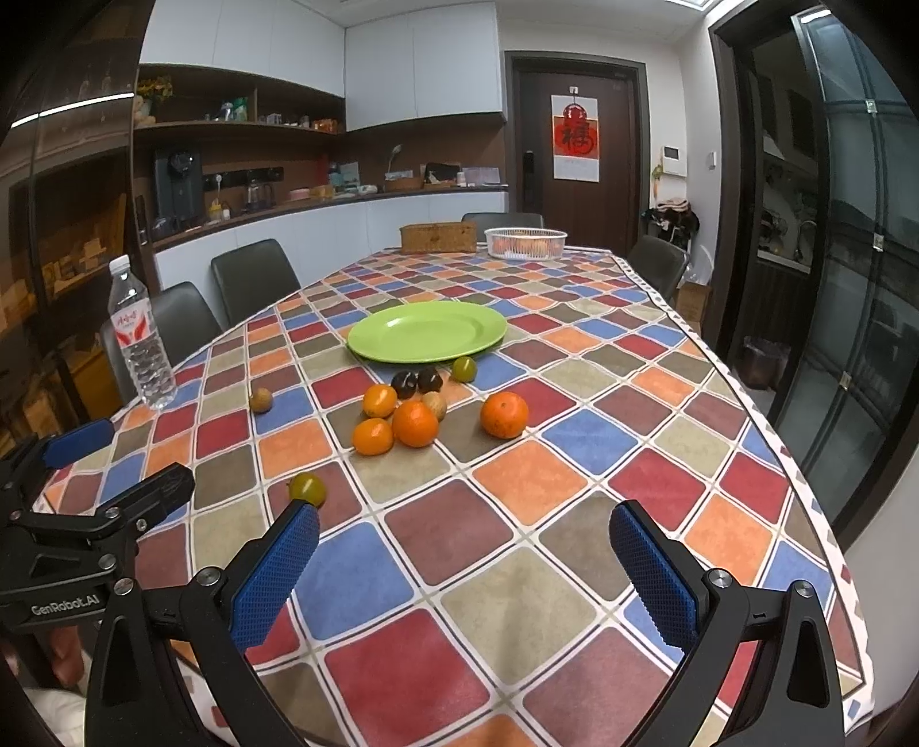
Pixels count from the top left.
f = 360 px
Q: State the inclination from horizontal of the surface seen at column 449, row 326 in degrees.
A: 6
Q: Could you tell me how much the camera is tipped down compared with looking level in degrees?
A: 29
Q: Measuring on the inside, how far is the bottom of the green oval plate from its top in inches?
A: 0.6
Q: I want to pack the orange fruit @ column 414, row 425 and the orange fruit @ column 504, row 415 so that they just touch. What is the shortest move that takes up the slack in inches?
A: 1.4
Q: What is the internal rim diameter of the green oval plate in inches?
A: 7.5
